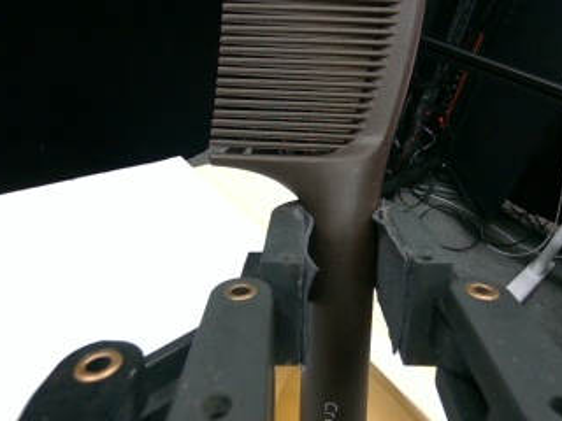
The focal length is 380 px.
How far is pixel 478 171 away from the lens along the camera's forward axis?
1529 millimetres

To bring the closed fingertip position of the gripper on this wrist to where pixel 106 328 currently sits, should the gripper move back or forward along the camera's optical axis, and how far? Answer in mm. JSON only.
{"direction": "forward", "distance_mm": 160}

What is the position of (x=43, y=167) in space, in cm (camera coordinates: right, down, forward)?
(-51.5, -9.4, 86.5)

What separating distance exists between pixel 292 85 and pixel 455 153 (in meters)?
1.849

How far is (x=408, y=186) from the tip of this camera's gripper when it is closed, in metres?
1.795

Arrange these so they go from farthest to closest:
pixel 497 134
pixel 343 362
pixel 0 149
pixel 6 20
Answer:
pixel 497 134 > pixel 0 149 > pixel 6 20 > pixel 343 362

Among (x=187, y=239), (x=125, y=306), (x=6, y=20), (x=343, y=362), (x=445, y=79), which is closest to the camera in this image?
(x=343, y=362)

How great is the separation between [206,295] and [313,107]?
0.243 m

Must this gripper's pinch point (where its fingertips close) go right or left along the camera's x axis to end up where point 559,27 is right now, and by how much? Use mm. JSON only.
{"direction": "right", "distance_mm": 872}

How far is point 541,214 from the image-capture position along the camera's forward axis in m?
1.528

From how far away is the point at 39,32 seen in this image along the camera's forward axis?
2.409 feet

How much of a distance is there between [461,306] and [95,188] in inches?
15.62

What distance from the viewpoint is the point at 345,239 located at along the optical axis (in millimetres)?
91

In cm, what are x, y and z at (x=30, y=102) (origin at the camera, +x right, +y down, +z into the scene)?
(-49.0, -21.3, 78.3)

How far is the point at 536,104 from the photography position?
1206mm

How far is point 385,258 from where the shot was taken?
0.286 ft

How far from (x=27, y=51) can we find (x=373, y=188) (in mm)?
861

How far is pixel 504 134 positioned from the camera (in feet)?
4.476

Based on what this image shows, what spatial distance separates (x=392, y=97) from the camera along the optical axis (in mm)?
89

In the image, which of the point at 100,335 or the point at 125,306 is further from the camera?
the point at 125,306

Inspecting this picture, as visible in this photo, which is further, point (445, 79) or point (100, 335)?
point (445, 79)

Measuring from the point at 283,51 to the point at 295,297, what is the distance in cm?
5.7

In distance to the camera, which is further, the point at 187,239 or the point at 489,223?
the point at 489,223

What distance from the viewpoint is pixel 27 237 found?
0.328 metres

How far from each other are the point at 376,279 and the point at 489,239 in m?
1.684

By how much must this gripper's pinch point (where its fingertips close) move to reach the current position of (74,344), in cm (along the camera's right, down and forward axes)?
(-15.1, 8.2, 14.8)

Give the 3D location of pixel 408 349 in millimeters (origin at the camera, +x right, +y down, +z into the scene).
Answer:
(27, 29, 77)
